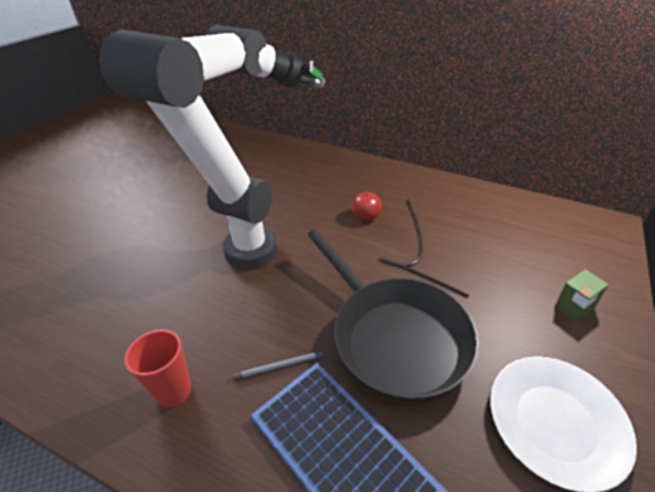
Find the depth of the pen seen at 275,365.
A: 70.6 cm B: 39.9 cm
Answer: A
Guess how far the box seen at 581,295 is from the lens.
A: 155.2 cm B: 105.7 cm C: 72.0 cm
Answer: C
Could you estimate how far the pan seen at 402,333 is from the camera?
A: 28.2 cm B: 45.9 cm C: 121.9 cm D: 74.8 cm
Answer: D
How far is the box seen at 581,295 located from the surface at 358,334?
A: 161.1 cm B: 40.3 cm C: 80.5 cm
Answer: B
checking depth order, the surface at 277,217 or the surface at 162,482 nearer the camera?
A: the surface at 277,217 B: the surface at 162,482
Answer: B
depth from camera for the surface at 358,334
A: 200.7 cm B: 328.2 cm C: 75.1 cm D: 122.7 cm
Answer: C
Could you tell me how far apart the pen seen at 275,365 and the pan seen at 402,333 really are?
A: 15.3 cm B: 22.7 cm
Answer: B
